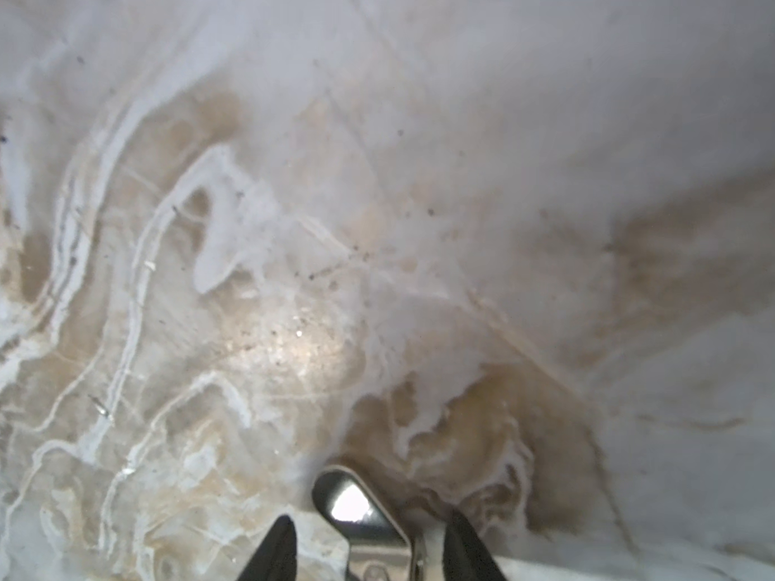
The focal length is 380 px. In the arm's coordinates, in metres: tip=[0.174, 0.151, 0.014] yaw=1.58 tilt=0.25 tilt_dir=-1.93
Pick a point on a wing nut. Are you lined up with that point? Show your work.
Wing nut: pixel (376, 575)
Where the gripper would land: (372, 535)
Error right in the picture ~ 0.002 m
Error up in the picture ~ -0.004 m
Picture right, in the arm's axes = (cos(yaw), sin(yaw)) = (cos(1.58), sin(1.58)) = (-0.009, 1.000)
Picture up, in the arm's axes = (-sin(yaw), cos(yaw)) = (-1.000, -0.009)
Move = error right * picture right + error up * picture up = 0.002 * (-0.009, 1.000) + (-0.004) * (-1.000, -0.009) = (0.004, 0.002) m
Target = tip + move = (0.174, 0.151) + (0.004, 0.002) = (0.178, 0.153) m
Length of the move = sqrt(0.004**2 + 0.002**2) = 0.004 m
Lined up (within 0.02 m)? 0.004 < 0.02, so yes
